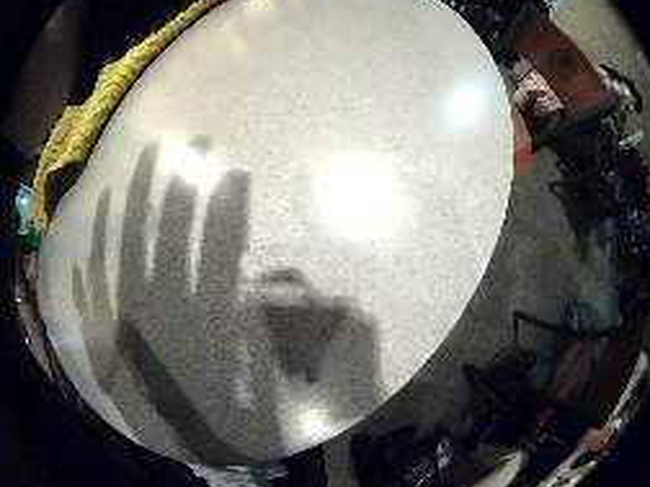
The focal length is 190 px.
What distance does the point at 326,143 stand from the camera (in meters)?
0.062

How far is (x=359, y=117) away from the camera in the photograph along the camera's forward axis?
2.46 inches

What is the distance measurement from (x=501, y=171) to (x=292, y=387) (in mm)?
108

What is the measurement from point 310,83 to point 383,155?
0.048 m

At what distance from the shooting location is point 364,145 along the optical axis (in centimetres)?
6.1

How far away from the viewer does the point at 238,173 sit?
2.48 inches

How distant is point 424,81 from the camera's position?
6.3 cm

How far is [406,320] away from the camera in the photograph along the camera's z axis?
5.4cm

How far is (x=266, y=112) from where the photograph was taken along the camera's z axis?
0.217 feet

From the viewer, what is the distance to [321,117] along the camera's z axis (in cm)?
6.4

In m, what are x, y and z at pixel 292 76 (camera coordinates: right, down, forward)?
(-0.016, -0.075, 0.068)

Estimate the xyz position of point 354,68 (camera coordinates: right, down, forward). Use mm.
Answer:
(13, -80, 67)

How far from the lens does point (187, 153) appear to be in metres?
0.067

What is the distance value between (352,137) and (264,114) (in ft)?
0.122

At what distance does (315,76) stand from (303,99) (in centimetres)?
1.7

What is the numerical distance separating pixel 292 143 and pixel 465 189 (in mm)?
63

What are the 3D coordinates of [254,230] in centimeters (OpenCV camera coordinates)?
(-2.2, -0.4, 6.0)

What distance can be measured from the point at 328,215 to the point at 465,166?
54mm
